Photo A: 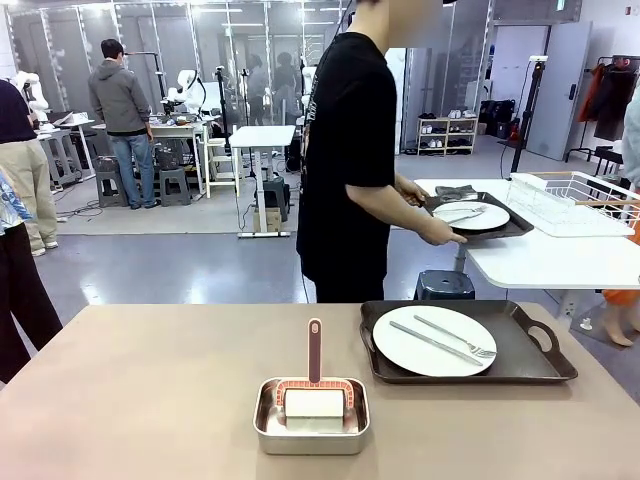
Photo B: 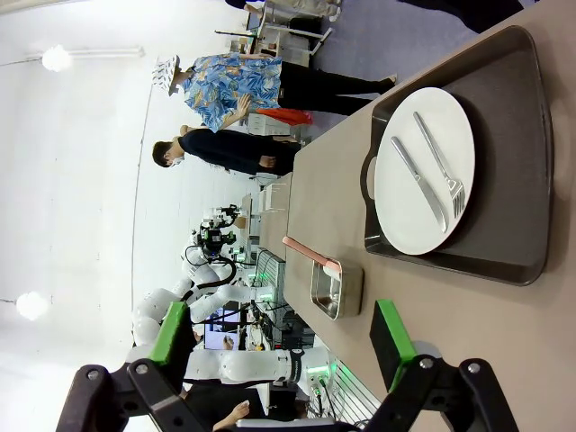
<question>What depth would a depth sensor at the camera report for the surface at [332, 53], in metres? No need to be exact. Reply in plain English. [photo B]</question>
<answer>Roughly 3.2 m.</answer>
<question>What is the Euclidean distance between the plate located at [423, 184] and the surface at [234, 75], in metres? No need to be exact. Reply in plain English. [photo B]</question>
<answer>1.7 m or so.</answer>
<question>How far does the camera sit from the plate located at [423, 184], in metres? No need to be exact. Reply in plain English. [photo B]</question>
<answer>0.5 m.</answer>
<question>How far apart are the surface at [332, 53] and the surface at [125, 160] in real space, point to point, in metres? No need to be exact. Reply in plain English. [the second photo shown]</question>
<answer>It comes to 2.8 m.</answer>
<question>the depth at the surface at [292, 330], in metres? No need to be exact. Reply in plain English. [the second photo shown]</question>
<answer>That's 2.5 m.</answer>
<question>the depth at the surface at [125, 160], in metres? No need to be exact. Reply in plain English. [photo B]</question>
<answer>Looks like 3.8 m.</answer>
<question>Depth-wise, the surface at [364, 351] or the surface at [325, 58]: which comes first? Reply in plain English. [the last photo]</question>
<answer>That's the surface at [364, 351].</answer>
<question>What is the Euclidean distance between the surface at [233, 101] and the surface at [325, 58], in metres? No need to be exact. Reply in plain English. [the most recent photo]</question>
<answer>Just about 2.0 m.</answer>
